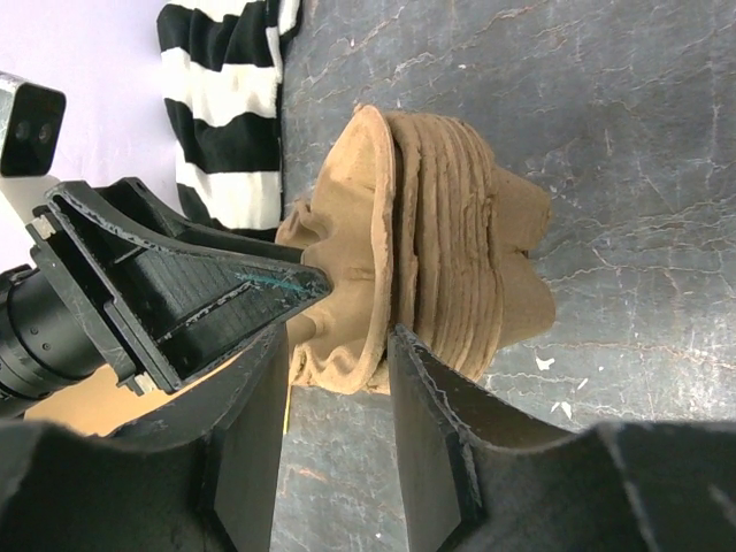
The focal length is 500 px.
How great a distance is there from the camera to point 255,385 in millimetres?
94

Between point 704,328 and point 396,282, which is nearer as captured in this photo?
point 396,282

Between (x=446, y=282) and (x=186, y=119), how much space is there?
0.453m

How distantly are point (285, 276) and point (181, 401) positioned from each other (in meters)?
0.141

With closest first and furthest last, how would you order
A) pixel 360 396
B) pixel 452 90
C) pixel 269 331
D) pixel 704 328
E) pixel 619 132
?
pixel 269 331 < pixel 704 328 < pixel 619 132 < pixel 452 90 < pixel 360 396

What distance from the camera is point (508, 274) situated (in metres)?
0.186

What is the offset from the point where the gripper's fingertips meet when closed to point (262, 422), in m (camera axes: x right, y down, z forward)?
(-0.011, 0.011, -0.053)

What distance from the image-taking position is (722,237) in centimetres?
20.1

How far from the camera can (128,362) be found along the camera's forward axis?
214 mm

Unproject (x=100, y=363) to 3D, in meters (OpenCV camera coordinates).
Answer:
(-0.130, 0.043, 0.234)

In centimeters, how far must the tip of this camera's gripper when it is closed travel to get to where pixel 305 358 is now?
7.9

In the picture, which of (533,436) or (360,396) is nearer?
(533,436)

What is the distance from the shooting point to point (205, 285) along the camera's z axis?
219mm

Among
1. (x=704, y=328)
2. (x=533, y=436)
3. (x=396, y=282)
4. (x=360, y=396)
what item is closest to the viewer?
(x=533, y=436)

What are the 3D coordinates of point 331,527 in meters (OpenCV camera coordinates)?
(-0.034, 0.236, 0.463)

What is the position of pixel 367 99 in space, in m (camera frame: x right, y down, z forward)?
(-0.001, -0.133, 0.376)

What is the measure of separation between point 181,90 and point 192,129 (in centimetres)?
6.0

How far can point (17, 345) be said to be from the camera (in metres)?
0.218

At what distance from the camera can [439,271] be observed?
0.553 feet

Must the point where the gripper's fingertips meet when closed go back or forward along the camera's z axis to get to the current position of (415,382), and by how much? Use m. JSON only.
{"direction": "back", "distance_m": 0.052}

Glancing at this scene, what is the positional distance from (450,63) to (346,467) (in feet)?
1.087

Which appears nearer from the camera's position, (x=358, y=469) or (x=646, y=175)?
(x=646, y=175)

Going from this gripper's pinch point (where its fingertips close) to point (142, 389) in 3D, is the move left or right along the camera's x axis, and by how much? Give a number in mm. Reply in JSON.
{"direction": "left", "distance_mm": 91}

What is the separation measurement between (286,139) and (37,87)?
0.285 meters

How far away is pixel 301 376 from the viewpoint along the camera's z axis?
230 mm

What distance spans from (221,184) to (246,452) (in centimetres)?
44.6

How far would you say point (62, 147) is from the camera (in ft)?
1.983
